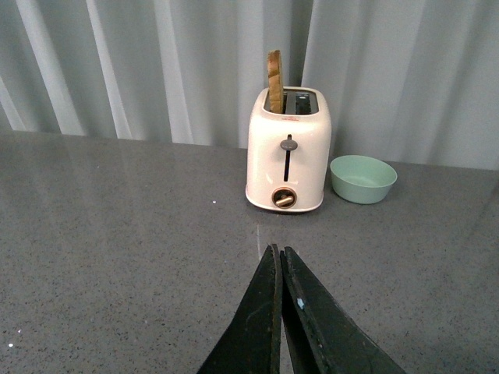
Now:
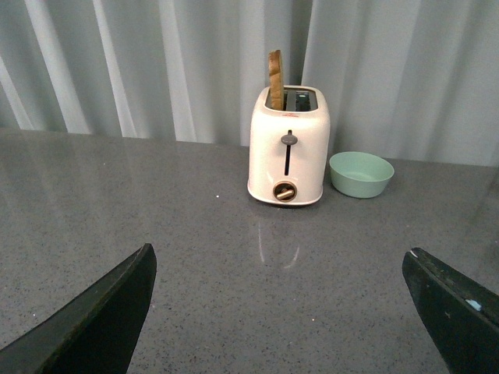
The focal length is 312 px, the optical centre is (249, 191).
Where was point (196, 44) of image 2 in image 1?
[193, 44]
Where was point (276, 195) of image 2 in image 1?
[275, 202]
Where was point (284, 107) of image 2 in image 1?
[283, 110]
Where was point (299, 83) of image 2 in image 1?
[299, 84]
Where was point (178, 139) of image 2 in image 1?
[174, 140]
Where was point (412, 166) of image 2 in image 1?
[415, 170]
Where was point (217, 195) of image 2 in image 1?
[214, 201]
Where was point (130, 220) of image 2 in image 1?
[123, 228]
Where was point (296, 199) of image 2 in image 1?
[296, 206]
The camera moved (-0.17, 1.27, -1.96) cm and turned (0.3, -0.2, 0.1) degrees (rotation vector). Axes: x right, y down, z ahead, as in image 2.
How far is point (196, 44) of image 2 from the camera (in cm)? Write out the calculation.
Match in image 1: (193, 44)
Lens distortion: small
Corrected for the turn = (193, 44) rotated by (-0.3, 0.2, -0.1) degrees = (194, 46)
Shift in x = 194 - 196 = -2 px, too small to triangulate
Estimated depth: about 65.8 cm
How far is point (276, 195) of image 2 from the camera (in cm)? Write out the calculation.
Match in image 1: (275, 202)
Lens distortion: small
Corrected for the turn = (275, 202) rotated by (-0.3, 0.2, -0.1) degrees = (276, 204)
Shift in y = 204 - 195 = 9 px, too small to triangulate
Estimated depth: about 51.7 cm
